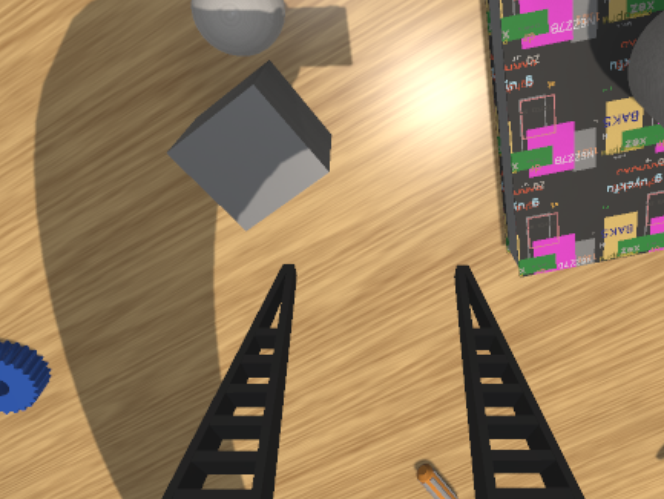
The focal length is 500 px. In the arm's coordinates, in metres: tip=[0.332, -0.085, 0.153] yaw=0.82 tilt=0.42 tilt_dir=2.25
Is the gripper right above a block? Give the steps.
Block: at (255, 148)
Spot straight below the gripper: (359, 101)
Offset right in the picture ≈ -0.048 m
Offset up in the picture ≈ -0.006 m
Picture right, in the arm's axes = (cos(yaw), sin(yaw)) = (cos(0.82), sin(0.82)) = (0.682, 0.731)
Picture up, in the arm's axes = (-sin(yaw), cos(yaw)) = (-0.731, 0.682)
Move = offset right · picture right + offset up · picture up = -0.048 · (0.682, 0.731) + (-0.006) · (-0.731, 0.682) = (-0.028, -0.039) m
Goal = tip + move = (0.332, -0.085) + (-0.028, -0.039) = (0.304, -0.124) m
Distance to move = √((-0.028)² + (-0.039)²) = 0.048 m
Lined up (within 0.02 m)? 0.048 ≥ 0.02, so no
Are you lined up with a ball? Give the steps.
Ball: at (238, 8)
Spot straight below the gripper: (359, 101)
Offset right in the picture ≈ -0.050 m
Offset up in the picture ≈ 0.051 m
Picture right, in the arm's axes = (cos(yaw), sin(yaw)) = (cos(0.82), sin(0.82)) = (0.682, 0.731)
Picture up, in the arm's axes = (-sin(yaw), cos(yaw)) = (-0.731, 0.682)
Move = offset right · picture right + offset up · picture up = -0.050 · (0.682, 0.731) + 0.051 · (-0.731, 0.682) = (-0.071, -0.002) m
Goal = tip + move = (0.332, -0.085) + (-0.071, -0.002) = (0.261, -0.087) m
Distance to move = √((-0.071)² + (-0.002)²) = 0.071 m
Lined up (within 0.02 m)? 0.071 ≥ 0.02, so no
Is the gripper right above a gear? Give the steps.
Gear: at (3, 376)
Spot straight below the gripper: (359, 101)
Offset right in the picture ≈ -0.222 m
Offset up in the picture ≈ -0.166 m
Picture right, in the arm's axes = (cos(yaw), sin(yaw)) = (cos(0.82), sin(0.82)) = (0.682, 0.731)
Picture up, in the arm's axes = (-sin(yaw), cos(yaw)) = (-0.731, 0.682)
Move = offset right · picture right + offset up · picture up = -0.222 · (0.682, 0.731) + (-0.166) · (-0.731, 0.682) = (-0.030, -0.275) m
Goal = tip + move = (0.332, -0.085) + (-0.030, -0.275) = (0.302, -0.360) m
Distance to move = √((-0.030)² + (-0.275)²) = 0.277 m
Lined up (within 0.02 m)? 0.277 ≥ 0.02, so no
